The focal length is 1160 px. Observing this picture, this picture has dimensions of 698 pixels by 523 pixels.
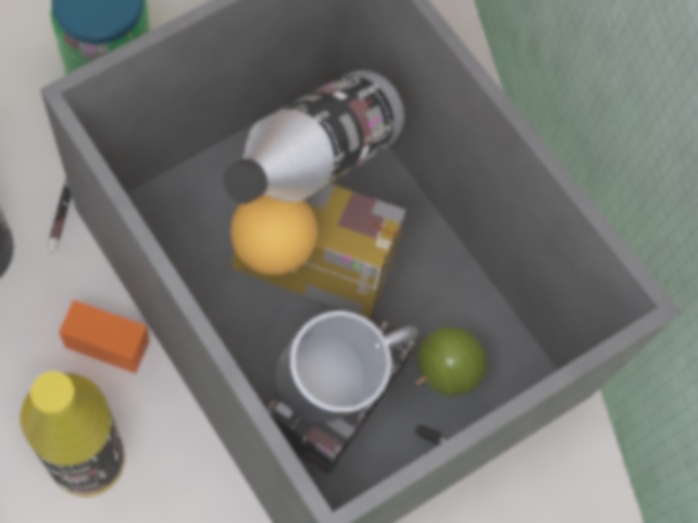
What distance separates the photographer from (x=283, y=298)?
1.057 meters

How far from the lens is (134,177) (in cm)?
106.5

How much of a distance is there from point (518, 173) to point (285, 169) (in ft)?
0.674

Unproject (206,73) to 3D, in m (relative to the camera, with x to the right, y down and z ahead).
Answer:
(-0.121, -0.161, 0.986)

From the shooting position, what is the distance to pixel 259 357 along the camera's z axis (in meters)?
1.033

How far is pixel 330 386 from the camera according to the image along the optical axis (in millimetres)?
952

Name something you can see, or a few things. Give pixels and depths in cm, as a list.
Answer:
- bottle [316, 140]: 83.4 cm

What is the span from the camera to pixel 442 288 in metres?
1.075

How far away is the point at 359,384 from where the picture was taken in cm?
95.7

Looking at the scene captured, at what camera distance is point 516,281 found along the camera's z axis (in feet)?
3.393

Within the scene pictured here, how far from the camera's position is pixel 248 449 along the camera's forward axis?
883 millimetres

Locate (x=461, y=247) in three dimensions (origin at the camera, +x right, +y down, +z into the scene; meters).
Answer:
(0.103, -0.012, 1.093)

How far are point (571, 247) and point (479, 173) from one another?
114 mm
